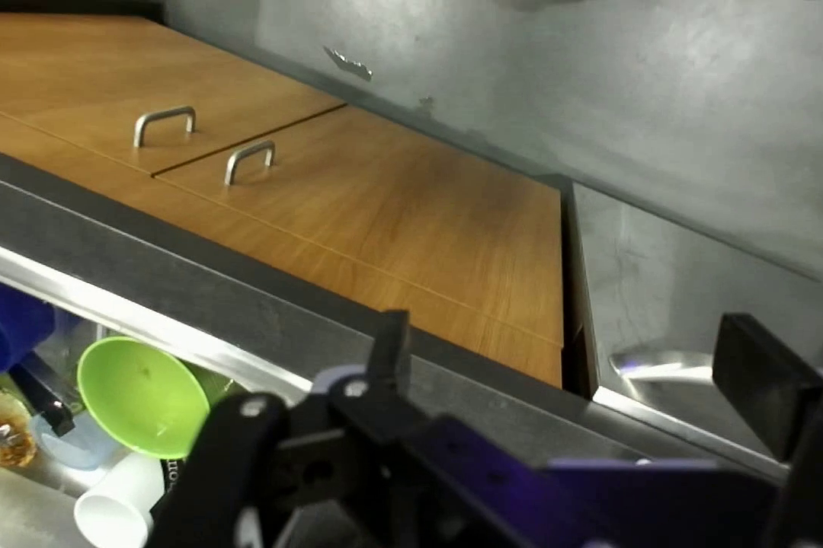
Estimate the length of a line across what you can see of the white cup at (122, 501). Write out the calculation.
True size ≈ 7.0 cm
Edges: (89, 489), (148, 511)
Size in the image = √((148 - 89)² + (511 - 489)²) = 63 px
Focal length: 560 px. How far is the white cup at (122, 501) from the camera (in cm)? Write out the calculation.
Depth = focal length · true size / size in the image = 560 · 7.0 / 63 = 62.2 cm
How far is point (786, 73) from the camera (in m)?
1.03
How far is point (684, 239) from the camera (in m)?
1.02
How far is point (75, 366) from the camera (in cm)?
56.8
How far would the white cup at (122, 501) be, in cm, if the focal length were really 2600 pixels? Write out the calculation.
Depth = focal length · true size / size in the image = 2600 · 7.0 / 63 = 288.9 cm
